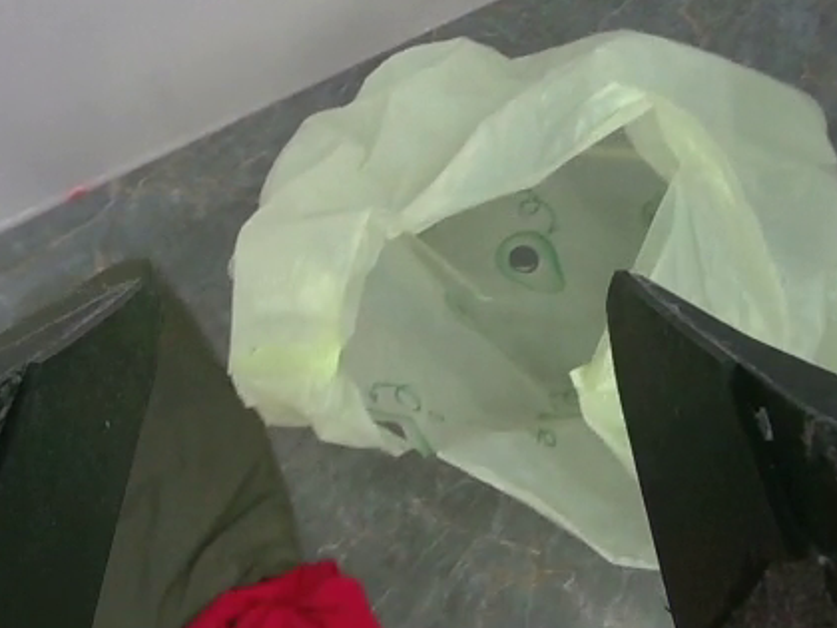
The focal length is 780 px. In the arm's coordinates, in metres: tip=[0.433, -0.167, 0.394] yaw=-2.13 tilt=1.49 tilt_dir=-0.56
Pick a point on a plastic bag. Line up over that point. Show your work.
Plastic bag: at (543, 204)
Going straight down, the gripper lands at: (396, 597)
Gap right in the picture ≈ 0.109 m
Gap up in the picture ≈ 0.256 m
Picture right, in the arm's axes = (cos(yaw), sin(yaw)) = (cos(-2.13), sin(-2.13)) = (-0.531, -0.848)
Picture up, in the arm's axes = (-sin(yaw), cos(yaw)) = (0.848, -0.531)
Move = gap right × picture right + gap up × picture up = 0.109 × (-0.531, -0.848) + 0.256 × (0.848, -0.531) = (0.159, -0.228) m
Target = tip + move = (0.433, -0.167) + (0.159, -0.228) = (0.592, -0.395) m
Distance to move = √(0.159² + (-0.228)²) = 0.278 m
Already lined up (within 0.02 m)? 0.278 ≥ 0.02, so no
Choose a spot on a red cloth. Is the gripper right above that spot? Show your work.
Red cloth: at (303, 623)
Going straight down, the gripper lands at: (396, 597)
Gap right in the picture ≈ -0.052 m
Gap up in the picture ≈ -0.016 m
Picture right, in the arm's axes = (cos(yaw), sin(yaw)) = (cos(-2.13), sin(-2.13)) = (-0.531, -0.848)
Picture up, in the arm's axes = (-sin(yaw), cos(yaw)) = (0.848, -0.531)
Move = gap right × picture right + gap up × picture up = -0.052 × (-0.531, -0.848) + (-0.016) × (0.848, -0.531) = (0.014, 0.053) m
Target = tip + move = (0.433, -0.167) + (0.014, 0.053) = (0.447, -0.114) m
Distance to move = √(0.014² + 0.053²) = 0.055 m
Lined up (within 0.02 m)? 0.055 ≥ 0.02, so no
